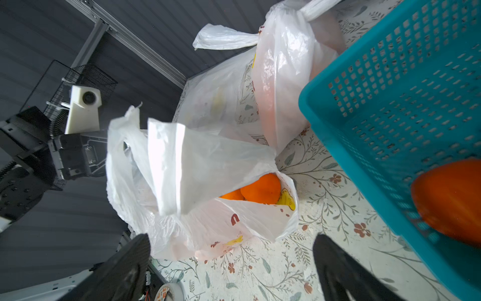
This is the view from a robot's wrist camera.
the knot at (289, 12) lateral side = right
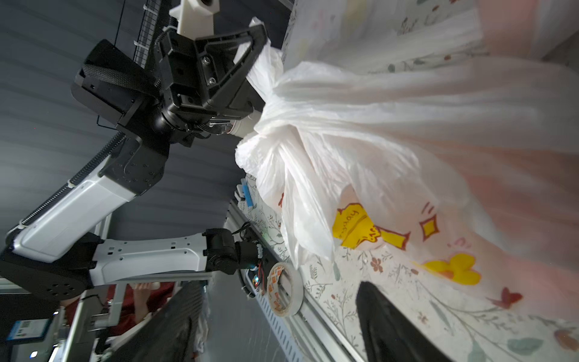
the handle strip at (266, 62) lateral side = left
